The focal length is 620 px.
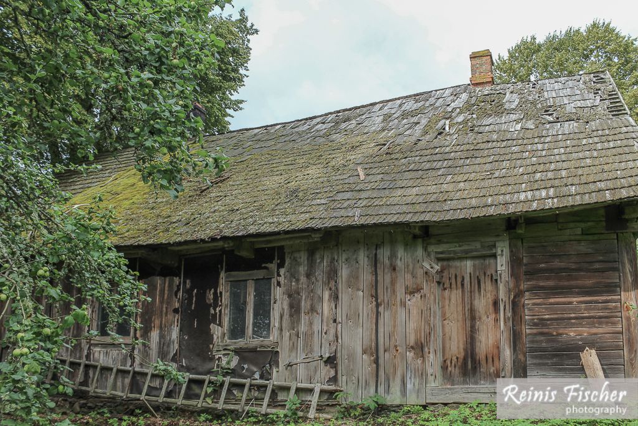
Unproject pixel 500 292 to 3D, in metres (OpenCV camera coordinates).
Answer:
(2.37, 1.03, 8.14)

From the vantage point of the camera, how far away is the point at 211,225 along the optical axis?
9781 millimetres

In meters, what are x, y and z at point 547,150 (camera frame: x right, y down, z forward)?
(3.23, -0.88, 8.79)

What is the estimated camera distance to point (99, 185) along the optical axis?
47.3ft

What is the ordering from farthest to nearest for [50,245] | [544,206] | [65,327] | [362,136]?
[362,136], [544,206], [50,245], [65,327]

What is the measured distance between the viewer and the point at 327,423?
8133mm

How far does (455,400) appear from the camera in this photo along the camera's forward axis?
316 inches

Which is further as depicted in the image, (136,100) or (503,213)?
(503,213)

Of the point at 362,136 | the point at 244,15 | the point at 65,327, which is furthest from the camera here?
the point at 244,15

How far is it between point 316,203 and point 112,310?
366 cm

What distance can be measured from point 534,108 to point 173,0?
22.4ft

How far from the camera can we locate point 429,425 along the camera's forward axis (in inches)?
286

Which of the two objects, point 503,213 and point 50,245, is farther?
point 503,213

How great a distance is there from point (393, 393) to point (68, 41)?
5.84m

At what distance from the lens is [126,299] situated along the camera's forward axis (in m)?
6.43

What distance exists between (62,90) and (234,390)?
517cm

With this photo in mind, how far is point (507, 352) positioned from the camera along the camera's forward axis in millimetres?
7898

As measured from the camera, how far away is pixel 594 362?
7414mm

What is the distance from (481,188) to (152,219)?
18.6 feet

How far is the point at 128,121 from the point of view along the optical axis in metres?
6.03

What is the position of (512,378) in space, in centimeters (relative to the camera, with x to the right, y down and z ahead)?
(241, 206, 778)

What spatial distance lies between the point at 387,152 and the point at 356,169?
2.28 ft

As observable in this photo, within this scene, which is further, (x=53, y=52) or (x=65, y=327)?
(x=53, y=52)
